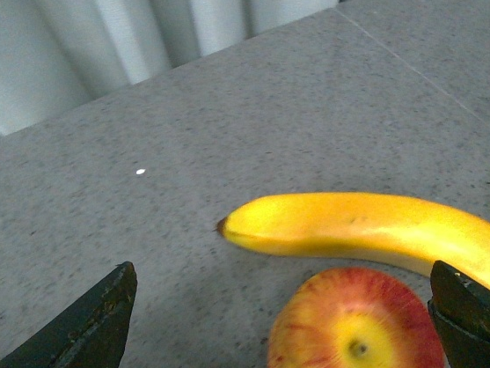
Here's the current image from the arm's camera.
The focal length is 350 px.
quick one: does the small banana @ 369,227 have to move left or right to line up with the gripper? Return JSON.

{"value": "left"}

Can you tell me which way the gripper should slide sideways to avoid the apple @ 358,348? Return JSON.

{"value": "left"}

The apple @ 358,348 is staying where it is; to get the small banana @ 369,227 there, must it go farther from the camera or closer to it? Return JSON.

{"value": "closer"}

is the apple @ 358,348 down or up from the small banana @ 369,227 in the frame
Return JSON.

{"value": "down"}

